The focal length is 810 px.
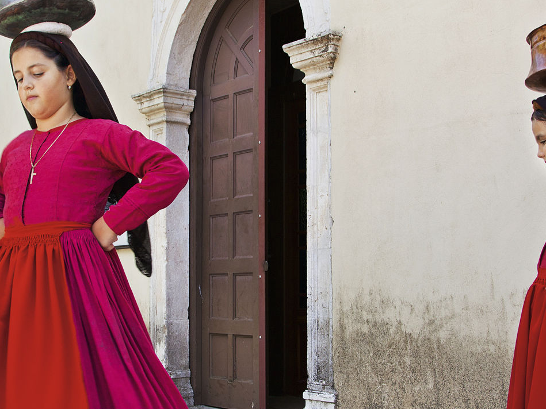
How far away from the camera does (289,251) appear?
707cm

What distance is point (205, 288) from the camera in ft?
20.5

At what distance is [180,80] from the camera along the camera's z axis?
640 centimetres

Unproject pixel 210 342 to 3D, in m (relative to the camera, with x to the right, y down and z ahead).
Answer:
(-0.48, 1.05, 6.16)

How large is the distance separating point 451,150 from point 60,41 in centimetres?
237

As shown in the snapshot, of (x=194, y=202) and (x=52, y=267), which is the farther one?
(x=194, y=202)

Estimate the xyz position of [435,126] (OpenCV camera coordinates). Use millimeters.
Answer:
(868, -419, 4299)

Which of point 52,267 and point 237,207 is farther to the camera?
point 237,207

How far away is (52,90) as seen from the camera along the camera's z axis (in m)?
2.38

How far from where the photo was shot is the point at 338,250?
480cm

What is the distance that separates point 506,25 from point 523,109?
452mm

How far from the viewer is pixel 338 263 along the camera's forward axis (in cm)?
478

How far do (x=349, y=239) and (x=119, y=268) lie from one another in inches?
101

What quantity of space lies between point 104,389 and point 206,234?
13.8 ft

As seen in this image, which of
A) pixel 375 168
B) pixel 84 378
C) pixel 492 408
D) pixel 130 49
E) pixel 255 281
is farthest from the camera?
pixel 130 49

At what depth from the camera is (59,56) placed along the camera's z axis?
240 cm

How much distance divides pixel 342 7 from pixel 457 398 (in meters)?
2.44

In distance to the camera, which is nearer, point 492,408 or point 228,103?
point 492,408

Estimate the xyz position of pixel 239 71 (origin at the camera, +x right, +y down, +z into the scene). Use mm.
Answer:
(-242, -988, 6132)

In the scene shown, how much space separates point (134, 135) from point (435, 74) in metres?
2.46

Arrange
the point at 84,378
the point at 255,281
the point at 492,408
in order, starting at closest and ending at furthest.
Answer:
1. the point at 84,378
2. the point at 492,408
3. the point at 255,281

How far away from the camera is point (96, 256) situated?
2270mm

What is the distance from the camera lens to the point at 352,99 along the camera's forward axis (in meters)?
4.82
